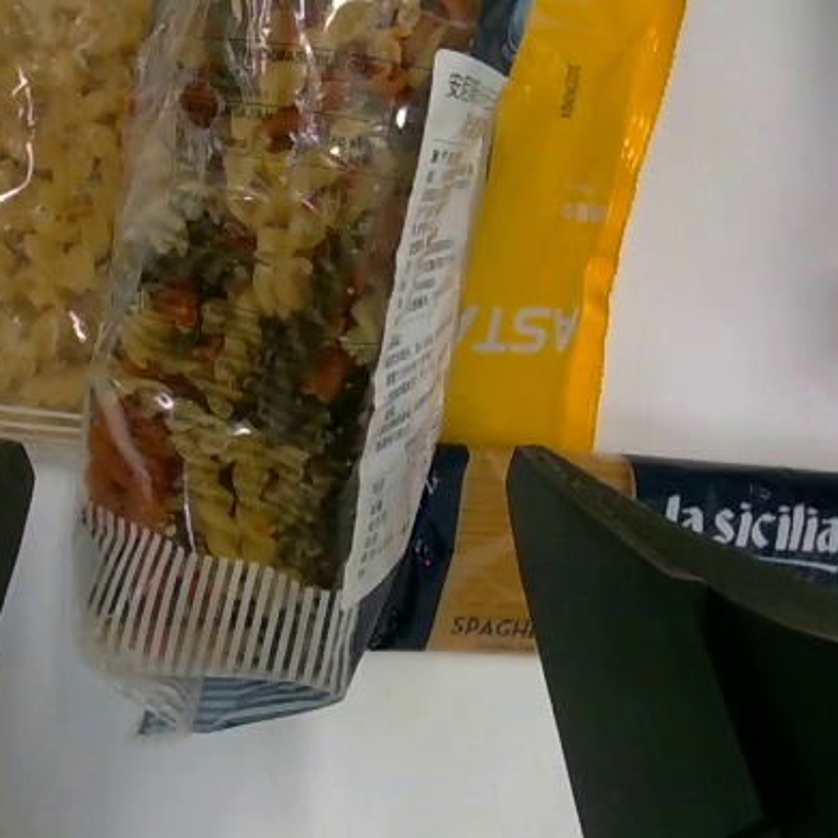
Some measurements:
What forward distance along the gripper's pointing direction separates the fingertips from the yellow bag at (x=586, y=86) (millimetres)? 152
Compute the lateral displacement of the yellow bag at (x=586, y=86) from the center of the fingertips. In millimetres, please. 95 to the right
